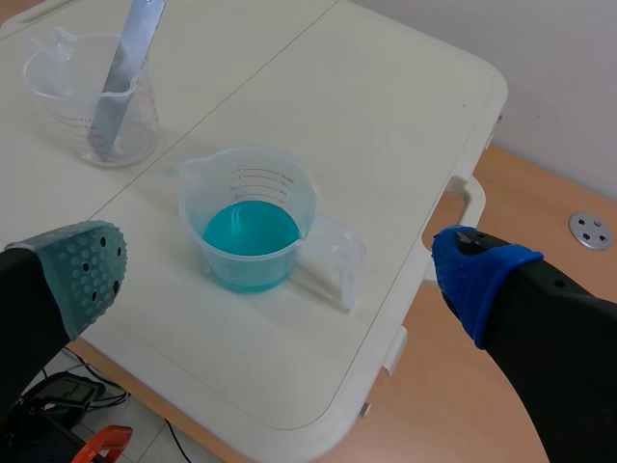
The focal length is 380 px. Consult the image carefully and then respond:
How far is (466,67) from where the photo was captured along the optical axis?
50.9 cm

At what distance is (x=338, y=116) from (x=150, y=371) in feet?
1.050

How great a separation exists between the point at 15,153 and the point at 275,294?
284 mm

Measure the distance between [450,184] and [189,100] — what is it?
303 millimetres

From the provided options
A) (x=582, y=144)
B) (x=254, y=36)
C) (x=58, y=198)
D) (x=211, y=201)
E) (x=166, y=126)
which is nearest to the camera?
(x=211, y=201)

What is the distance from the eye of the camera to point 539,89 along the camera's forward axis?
64.9cm

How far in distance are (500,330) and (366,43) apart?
0.502 metres

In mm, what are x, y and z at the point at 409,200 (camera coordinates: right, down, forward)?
(97, -30, 387)

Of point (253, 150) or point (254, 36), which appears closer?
point (253, 150)

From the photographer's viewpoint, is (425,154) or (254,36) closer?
(425,154)

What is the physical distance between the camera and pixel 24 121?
0.375 m

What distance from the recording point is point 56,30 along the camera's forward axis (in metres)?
0.321

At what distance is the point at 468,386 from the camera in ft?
1.662

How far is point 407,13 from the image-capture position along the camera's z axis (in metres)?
0.658

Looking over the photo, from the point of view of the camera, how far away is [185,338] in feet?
0.962

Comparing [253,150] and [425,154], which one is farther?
[425,154]

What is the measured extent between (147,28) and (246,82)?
15.3cm

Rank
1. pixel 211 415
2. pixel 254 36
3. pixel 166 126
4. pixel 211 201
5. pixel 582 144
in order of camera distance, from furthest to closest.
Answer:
pixel 582 144 → pixel 254 36 → pixel 166 126 → pixel 211 201 → pixel 211 415

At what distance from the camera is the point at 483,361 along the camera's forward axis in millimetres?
525

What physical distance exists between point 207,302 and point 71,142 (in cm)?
19.3

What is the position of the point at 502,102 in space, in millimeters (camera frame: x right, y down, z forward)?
(244, -164, 483)

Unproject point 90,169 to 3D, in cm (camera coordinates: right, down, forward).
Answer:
(-21.4, -5.7, 35.7)

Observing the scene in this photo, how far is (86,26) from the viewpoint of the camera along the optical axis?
17.87 inches
